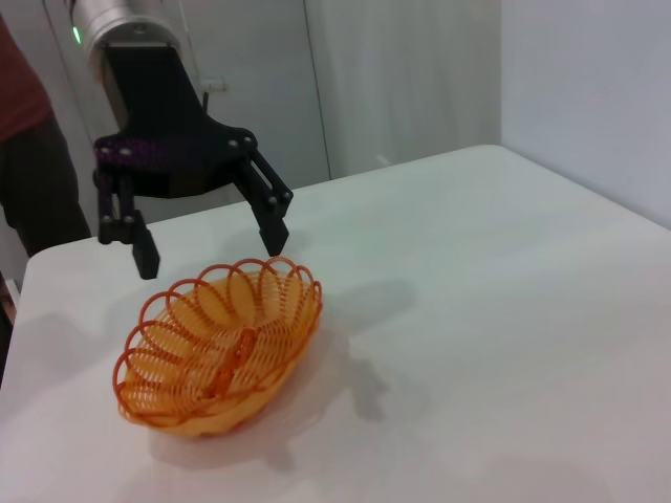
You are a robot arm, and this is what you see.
The nearer to the camera, of point (x=476, y=92) and point (x=348, y=232), is point (x=348, y=232).
The distance separating point (x=476, y=92) and point (x=444, y=216) is roughly 24.7 in.
In this photo, of point (x=18, y=178) and point (x=52, y=346), the more distant one is point (x=18, y=178).
Point (x=444, y=216) is at a depth of 27.4 in.
From the look of it, point (x=125, y=437) is 17.5 in from the camera.
Seen from the camera, point (x=447, y=45) lies at a depth of 51.3 in.
